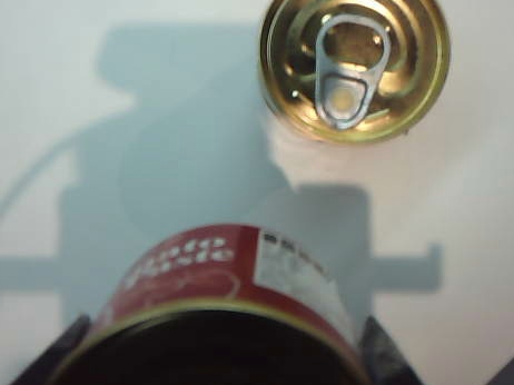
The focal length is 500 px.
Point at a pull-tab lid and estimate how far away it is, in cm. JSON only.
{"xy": [354, 43], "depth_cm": 14.1}
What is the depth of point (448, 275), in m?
0.213
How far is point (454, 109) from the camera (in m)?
0.213
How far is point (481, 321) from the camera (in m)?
0.214
